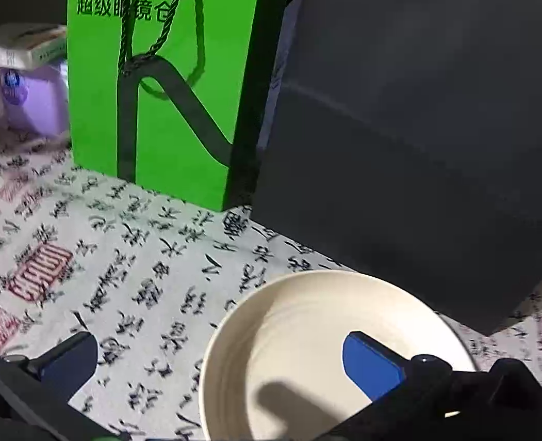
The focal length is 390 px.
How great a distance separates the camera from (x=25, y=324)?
0.753 feet

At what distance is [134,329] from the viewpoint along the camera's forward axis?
0.252 metres

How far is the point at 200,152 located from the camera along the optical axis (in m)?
0.330

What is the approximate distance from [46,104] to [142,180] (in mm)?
153

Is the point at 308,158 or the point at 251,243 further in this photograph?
the point at 251,243

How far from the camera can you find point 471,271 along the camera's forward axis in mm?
289

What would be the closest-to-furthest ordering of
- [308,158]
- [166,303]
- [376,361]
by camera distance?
1. [376,361]
2. [166,303]
3. [308,158]

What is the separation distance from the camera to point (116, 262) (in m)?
0.292

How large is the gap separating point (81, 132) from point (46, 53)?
0.100m

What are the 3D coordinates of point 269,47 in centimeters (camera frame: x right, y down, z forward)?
(0.2, -13.9, 29.0)

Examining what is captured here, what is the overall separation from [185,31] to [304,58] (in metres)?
0.093

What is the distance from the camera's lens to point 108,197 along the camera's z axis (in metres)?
0.347

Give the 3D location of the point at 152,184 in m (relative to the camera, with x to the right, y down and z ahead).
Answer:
(-0.114, -0.036, 0.363)

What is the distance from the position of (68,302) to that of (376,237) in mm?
249

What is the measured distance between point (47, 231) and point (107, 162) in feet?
0.324

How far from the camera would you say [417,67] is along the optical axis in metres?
0.234

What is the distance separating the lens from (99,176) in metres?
0.368

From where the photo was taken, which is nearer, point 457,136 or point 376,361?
point 376,361

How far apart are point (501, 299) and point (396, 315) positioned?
0.334 feet

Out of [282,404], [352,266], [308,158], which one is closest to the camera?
[282,404]

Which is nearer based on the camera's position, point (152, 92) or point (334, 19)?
point (334, 19)

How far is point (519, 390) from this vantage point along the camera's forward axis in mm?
81

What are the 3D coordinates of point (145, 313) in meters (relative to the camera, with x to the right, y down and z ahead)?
(-0.091, 0.068, 0.265)
